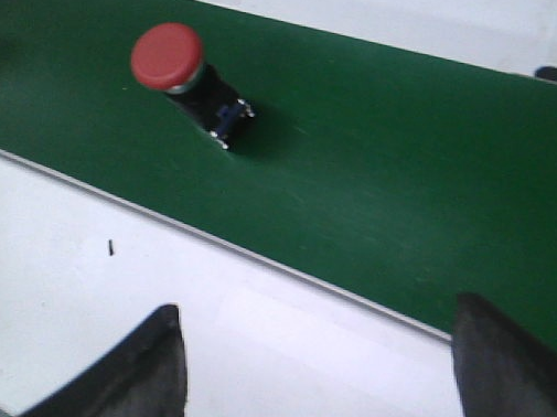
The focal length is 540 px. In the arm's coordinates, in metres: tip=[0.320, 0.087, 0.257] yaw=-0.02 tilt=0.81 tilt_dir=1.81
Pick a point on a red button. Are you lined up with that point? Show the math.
Red button: at (168, 53)
Where the gripper would land if it went straight down: (428, 396)
Error right in the picture ≈ -0.087 m
Error up in the picture ≈ 0.145 m
Picture right, in the arm's axes = (cos(yaw), sin(yaw)) = (cos(-0.02), sin(-0.02)) = (1.000, -0.020)
Picture up, in the arm's axes = (-sin(yaw), cos(yaw)) = (0.020, 1.000)
Move = error right × picture right + error up × picture up = -0.087 × (1.000, -0.020) + 0.145 × (0.020, 1.000) = (-0.084, 0.147) m
Target = tip + move = (0.320, 0.087) + (-0.084, 0.147) = (0.236, 0.234) m
Length of the move = √((-0.084)² + 0.147²) = 0.169 m
Lined up (within 0.02 m)? 0.169 ≥ 0.02, so no
